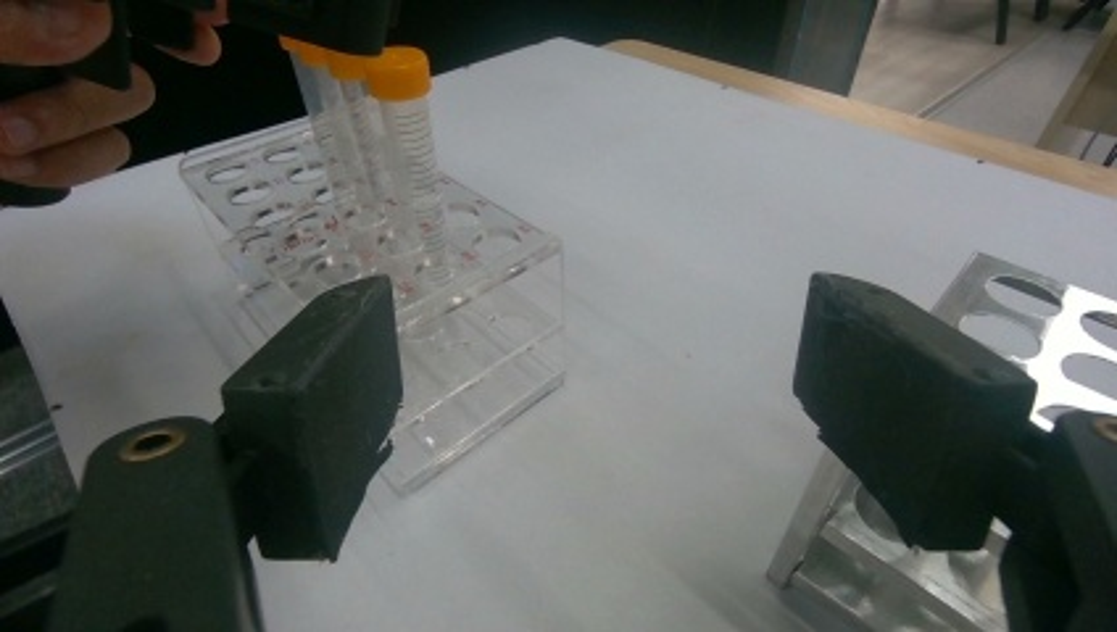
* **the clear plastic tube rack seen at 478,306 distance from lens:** 269 mm
